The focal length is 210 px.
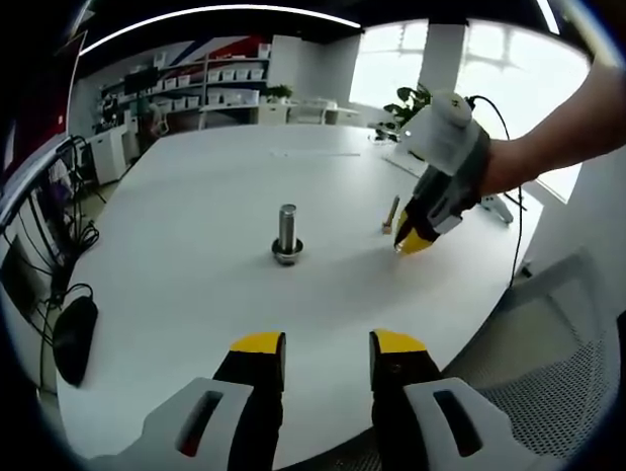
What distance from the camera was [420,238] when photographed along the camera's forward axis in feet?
0.772

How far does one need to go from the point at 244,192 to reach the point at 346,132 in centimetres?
86.6

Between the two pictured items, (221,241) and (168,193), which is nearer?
(221,241)

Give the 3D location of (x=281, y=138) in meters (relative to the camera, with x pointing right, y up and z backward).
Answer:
(-0.124, 0.376, -0.767)

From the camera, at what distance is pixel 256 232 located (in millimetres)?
294

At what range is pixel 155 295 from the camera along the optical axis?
187 mm

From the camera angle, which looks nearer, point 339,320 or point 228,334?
point 228,334

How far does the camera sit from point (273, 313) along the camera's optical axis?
19.7 centimetres

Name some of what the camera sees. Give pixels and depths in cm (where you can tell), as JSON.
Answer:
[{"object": "back shelves", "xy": [226, 78], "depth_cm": 391.6}, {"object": "wall", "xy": [215, 45]}]

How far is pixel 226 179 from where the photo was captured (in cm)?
42.4

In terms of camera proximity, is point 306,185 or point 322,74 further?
point 322,74

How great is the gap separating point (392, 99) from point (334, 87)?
4.709 ft

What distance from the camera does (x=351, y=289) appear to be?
0.231 metres

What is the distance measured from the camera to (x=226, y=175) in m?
0.440

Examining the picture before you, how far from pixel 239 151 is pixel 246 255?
46.3cm

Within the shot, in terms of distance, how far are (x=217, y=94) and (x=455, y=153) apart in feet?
18.934

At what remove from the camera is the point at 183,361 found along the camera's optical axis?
140 mm

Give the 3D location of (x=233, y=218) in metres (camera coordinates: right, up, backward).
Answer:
(-0.123, 0.027, -0.314)
